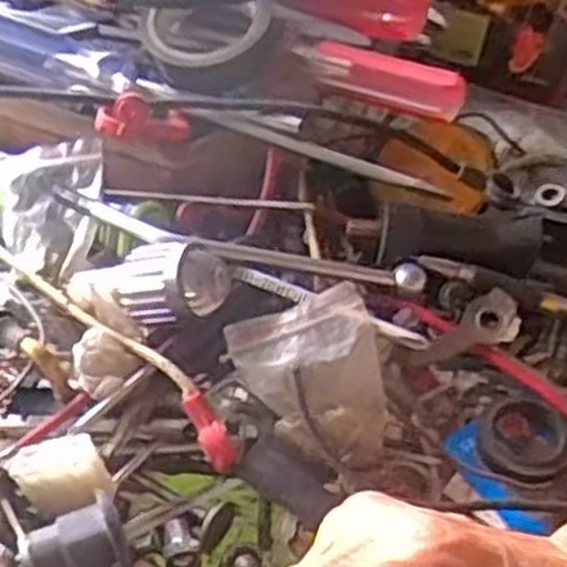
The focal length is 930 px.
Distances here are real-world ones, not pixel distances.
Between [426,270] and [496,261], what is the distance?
3.1cm

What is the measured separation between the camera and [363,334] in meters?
0.34

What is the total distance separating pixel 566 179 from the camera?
1.545 ft

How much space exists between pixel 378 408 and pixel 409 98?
0.13 metres

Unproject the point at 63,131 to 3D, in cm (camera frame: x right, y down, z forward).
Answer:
(-9.6, -6.6, 40.5)

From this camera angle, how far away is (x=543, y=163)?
47.6cm

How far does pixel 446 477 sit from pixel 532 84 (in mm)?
270

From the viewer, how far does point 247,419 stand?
36.2 centimetres

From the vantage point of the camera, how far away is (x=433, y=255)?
0.39 meters

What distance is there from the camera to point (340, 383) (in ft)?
1.10

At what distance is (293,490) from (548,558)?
0.12 metres

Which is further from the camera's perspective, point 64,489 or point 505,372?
point 505,372

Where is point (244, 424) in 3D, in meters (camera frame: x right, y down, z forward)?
(-0.015, 0.055, 0.359)

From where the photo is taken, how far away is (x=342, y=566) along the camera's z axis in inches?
8.03

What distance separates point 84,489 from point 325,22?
239mm

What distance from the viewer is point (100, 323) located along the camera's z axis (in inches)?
13.79

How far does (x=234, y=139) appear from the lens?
1.276 feet

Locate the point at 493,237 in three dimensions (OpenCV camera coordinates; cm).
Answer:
(8.7, -1.9, 39.6)

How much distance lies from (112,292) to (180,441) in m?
0.06

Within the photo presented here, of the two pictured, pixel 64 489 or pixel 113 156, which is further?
pixel 113 156
